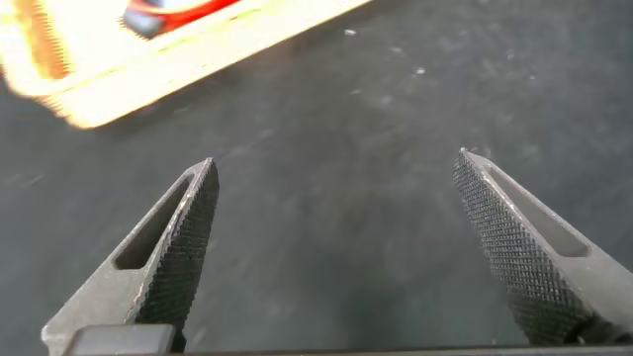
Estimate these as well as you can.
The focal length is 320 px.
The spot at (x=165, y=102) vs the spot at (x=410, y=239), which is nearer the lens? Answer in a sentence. Of the spot at (x=165, y=102) and the spot at (x=410, y=239), the camera is closer to the spot at (x=410, y=239).
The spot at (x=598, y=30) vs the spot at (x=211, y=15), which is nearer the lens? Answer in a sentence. Of the spot at (x=598, y=30) and the spot at (x=211, y=15), the camera is closer to the spot at (x=211, y=15).
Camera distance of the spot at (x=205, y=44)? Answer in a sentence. From the viewpoint of this photo, the spot at (x=205, y=44) is 310mm away.
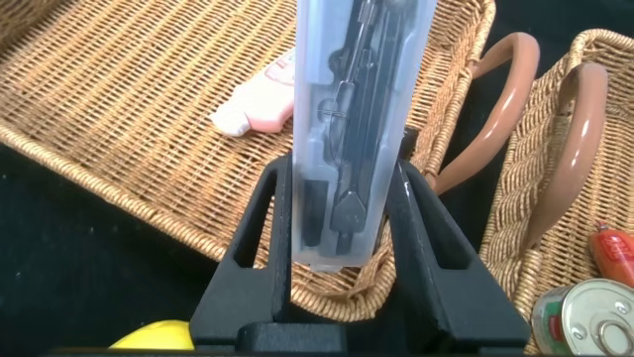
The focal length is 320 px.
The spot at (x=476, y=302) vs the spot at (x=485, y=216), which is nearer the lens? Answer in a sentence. Of the spot at (x=476, y=302) and the spot at (x=485, y=216), the camera is closer to the spot at (x=476, y=302).
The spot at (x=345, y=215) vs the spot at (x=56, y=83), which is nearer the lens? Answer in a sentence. Of the spot at (x=345, y=215) and the spot at (x=56, y=83), the camera is closer to the spot at (x=345, y=215).
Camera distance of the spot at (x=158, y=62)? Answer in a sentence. From the viewpoint of this photo, the spot at (x=158, y=62) is 302mm away.
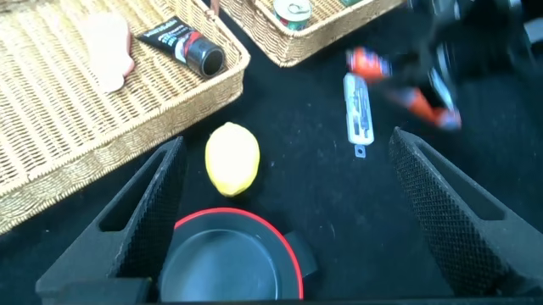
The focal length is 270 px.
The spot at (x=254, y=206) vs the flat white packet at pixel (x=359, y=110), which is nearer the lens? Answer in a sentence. Of the spot at (x=254, y=206) and the flat white packet at pixel (x=359, y=110), the camera is closer to the spot at (x=254, y=206).
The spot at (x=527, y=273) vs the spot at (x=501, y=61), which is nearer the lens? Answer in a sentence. Of the spot at (x=527, y=273) and the spot at (x=501, y=61), the camera is closer to the spot at (x=527, y=273).
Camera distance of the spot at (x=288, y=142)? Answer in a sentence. From the viewpoint of this photo, the spot at (x=288, y=142) is 387mm away.
